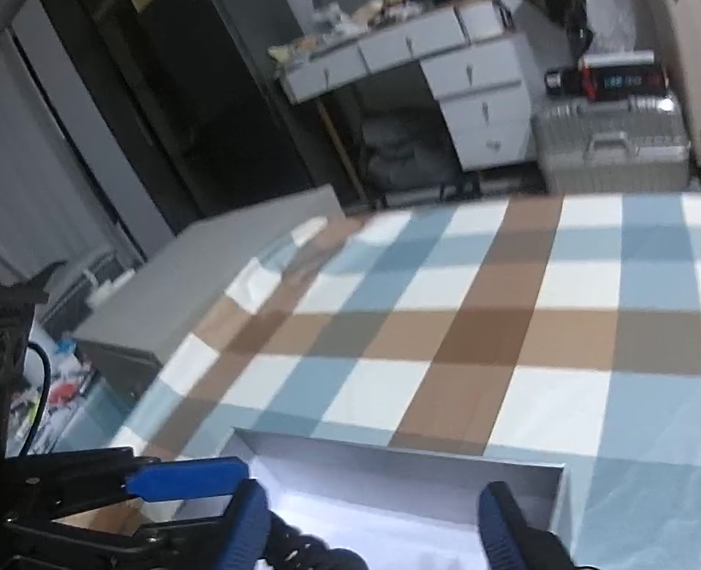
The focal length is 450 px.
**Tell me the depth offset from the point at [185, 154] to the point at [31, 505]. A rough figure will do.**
about -2.3 metres

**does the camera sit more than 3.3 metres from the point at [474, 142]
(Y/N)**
N

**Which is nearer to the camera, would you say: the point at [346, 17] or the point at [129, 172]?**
the point at [346, 17]

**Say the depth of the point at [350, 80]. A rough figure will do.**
about 1.7 metres

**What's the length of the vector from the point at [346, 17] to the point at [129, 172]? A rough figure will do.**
about 1.8 metres

